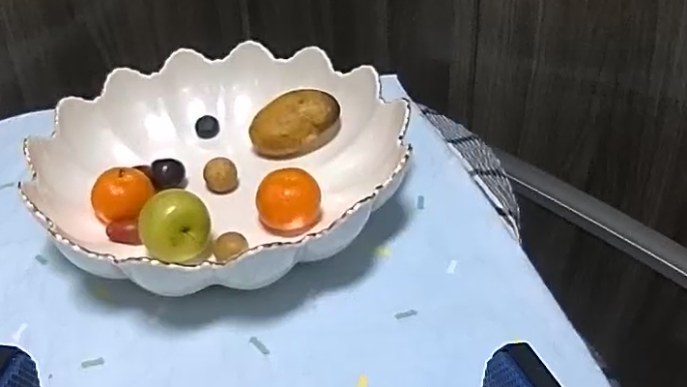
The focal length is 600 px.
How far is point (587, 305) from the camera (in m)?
0.532
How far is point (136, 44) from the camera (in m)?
0.749
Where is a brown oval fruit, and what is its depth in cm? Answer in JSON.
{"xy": [301, 120], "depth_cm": 47.4}
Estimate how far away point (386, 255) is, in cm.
39.3
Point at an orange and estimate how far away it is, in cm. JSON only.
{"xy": [291, 193], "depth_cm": 40.0}
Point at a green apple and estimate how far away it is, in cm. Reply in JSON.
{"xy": [173, 220], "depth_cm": 37.9}
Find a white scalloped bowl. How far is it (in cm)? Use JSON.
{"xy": [141, 120], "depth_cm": 52.1}
